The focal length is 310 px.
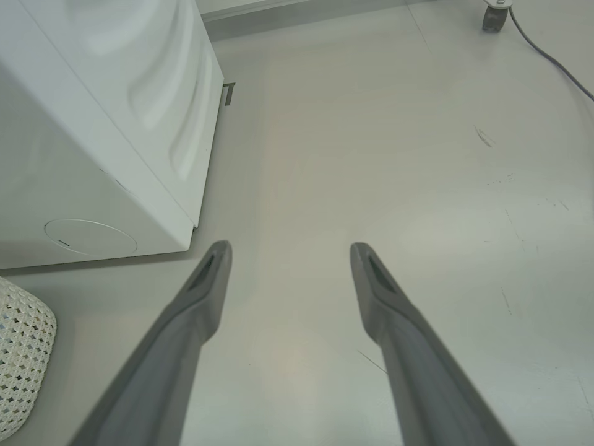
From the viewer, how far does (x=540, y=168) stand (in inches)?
18.49

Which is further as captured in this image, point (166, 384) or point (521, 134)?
point (521, 134)

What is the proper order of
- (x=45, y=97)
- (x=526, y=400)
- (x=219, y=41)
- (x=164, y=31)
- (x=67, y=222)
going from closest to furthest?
(x=45, y=97), (x=526, y=400), (x=67, y=222), (x=164, y=31), (x=219, y=41)

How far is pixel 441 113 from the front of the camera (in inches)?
22.41

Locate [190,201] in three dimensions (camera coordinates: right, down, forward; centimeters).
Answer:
(-16.4, -3.3, 45.6)

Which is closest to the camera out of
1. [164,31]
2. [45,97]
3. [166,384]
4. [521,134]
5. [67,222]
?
[166,384]

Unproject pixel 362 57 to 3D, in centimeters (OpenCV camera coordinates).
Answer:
(14.2, -36.8, 71.3)

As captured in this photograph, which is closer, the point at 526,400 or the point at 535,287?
the point at 526,400

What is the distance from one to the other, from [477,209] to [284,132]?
35.7 cm

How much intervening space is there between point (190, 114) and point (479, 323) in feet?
1.66

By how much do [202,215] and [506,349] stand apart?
45.7 cm

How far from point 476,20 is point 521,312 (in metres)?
0.69

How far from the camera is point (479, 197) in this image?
0.46m

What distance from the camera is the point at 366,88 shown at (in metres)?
0.65

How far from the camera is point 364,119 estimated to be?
0.59 meters

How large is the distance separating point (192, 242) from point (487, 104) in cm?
56.1

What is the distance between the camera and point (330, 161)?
1.773ft

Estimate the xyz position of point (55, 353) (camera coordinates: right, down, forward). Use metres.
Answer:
(-0.347, 0.186, 0.394)

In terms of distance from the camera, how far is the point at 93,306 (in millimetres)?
431

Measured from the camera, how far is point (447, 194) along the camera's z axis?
0.47 m

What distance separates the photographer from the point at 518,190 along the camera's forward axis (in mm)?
452

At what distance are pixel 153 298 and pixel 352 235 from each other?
30.5 cm

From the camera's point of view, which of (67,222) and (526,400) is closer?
(526,400)
